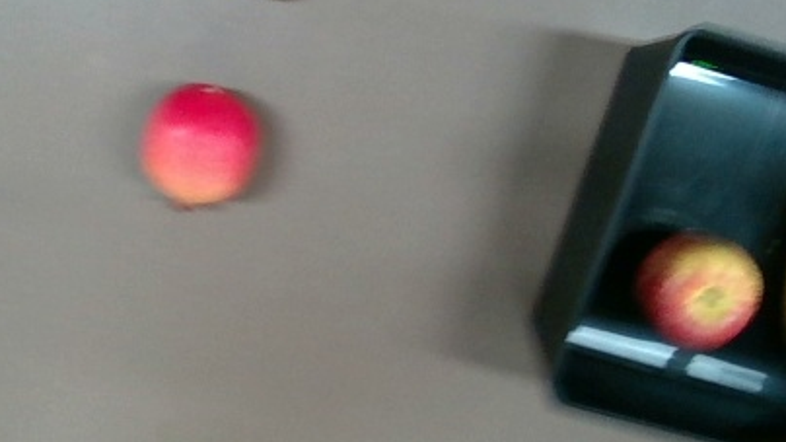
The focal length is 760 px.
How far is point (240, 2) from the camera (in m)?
0.519
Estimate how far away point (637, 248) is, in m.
0.550
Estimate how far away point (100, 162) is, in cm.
55.0
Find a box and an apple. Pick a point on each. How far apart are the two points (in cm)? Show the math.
Box: pixel (722, 131), depth ≈ 52.7 cm
Apple: pixel (697, 281), depth ≈ 48.3 cm
Offset across the image ≈ 10.9 cm
Depth offset = 52.7 − 48.3 = 4.4 cm
Straight-line distance = √(offset across the image² + depth offset²) = √(10.9² + 4.4²) = 11.8 cm
